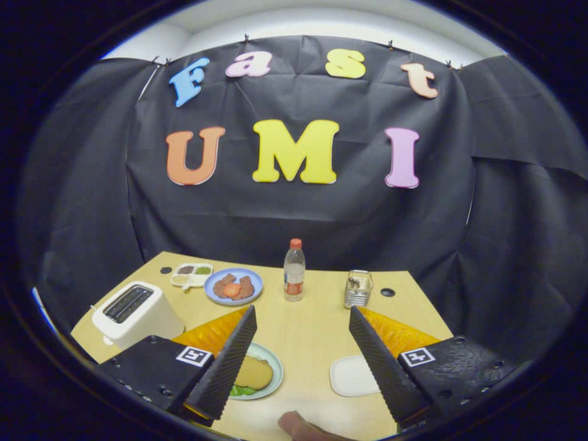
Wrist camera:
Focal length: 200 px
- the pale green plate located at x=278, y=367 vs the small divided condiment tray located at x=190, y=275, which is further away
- The small divided condiment tray
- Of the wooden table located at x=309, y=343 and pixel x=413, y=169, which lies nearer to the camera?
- The wooden table located at x=309, y=343
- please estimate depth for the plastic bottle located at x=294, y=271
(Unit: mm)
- 549 mm
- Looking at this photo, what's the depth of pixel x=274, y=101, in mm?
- 731 mm
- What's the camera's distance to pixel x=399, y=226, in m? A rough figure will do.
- 0.84 m
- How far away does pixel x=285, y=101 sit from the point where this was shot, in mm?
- 726 mm
